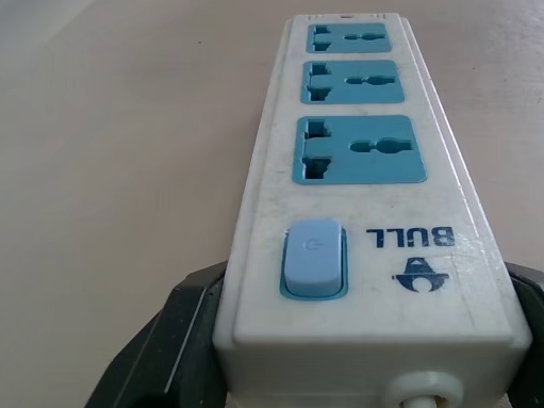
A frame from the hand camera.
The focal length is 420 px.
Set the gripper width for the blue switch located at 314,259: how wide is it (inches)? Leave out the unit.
0.5
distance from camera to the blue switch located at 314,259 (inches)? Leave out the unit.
3.1
